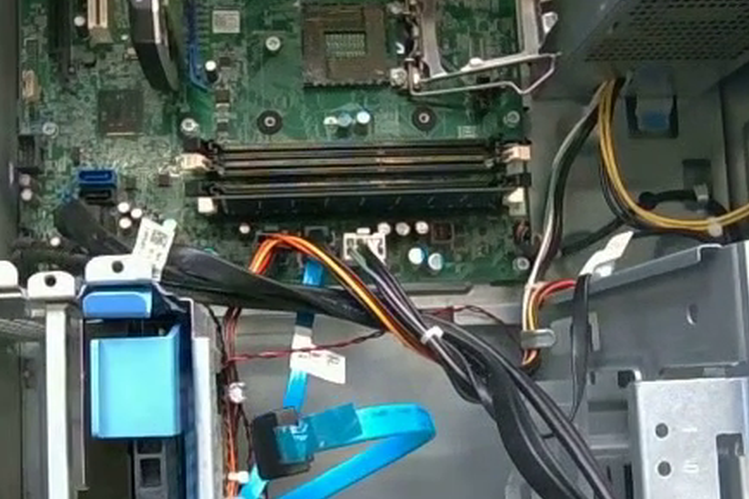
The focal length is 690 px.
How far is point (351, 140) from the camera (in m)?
0.329
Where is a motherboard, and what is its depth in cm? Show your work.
Position in the image: (233, 71)
Opposite edges: (19, 101), (523, 101)
Apparent size = 523 − 19 = 504 px
Actual size ≈ 24.2 cm
Depth = focal length × actual size / apparent size = 690 × 24.2 / 504 = 33.1 cm
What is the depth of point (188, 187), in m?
0.307
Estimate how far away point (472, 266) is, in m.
0.327
